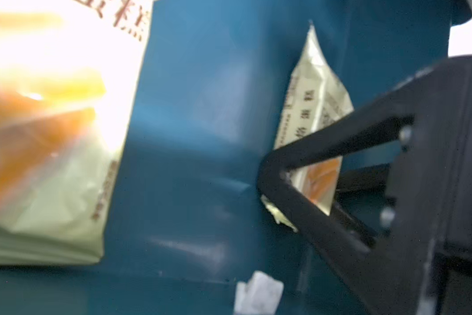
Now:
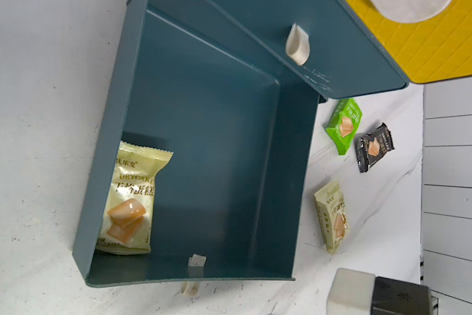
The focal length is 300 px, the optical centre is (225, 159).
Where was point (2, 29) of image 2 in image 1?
out of view
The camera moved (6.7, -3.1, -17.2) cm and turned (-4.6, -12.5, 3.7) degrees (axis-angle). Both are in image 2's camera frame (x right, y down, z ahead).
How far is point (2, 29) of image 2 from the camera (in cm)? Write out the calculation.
Match in image 1: out of view, so can't triangulate
Depth ≈ 19.8 cm
